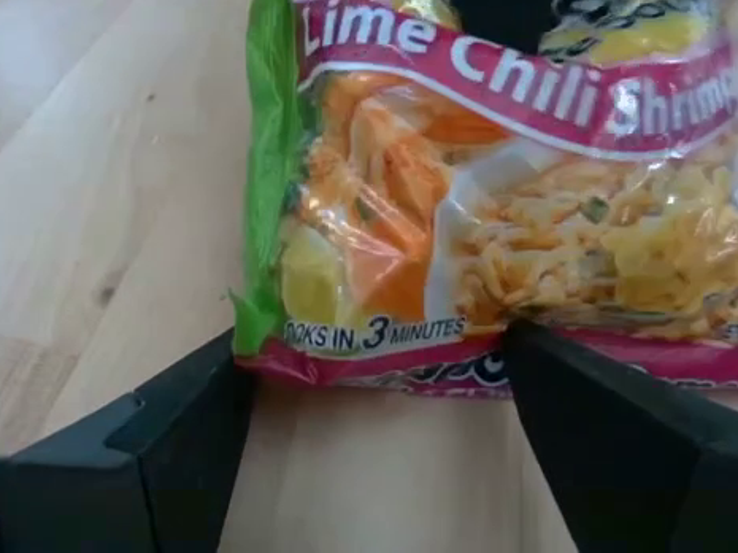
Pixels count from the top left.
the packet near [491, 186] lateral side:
Right
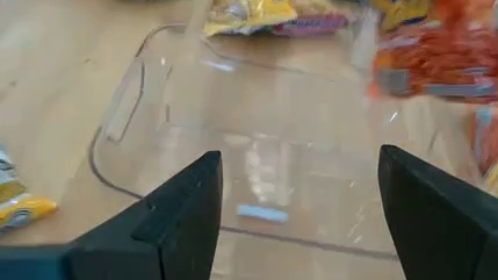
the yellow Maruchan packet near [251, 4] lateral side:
Left
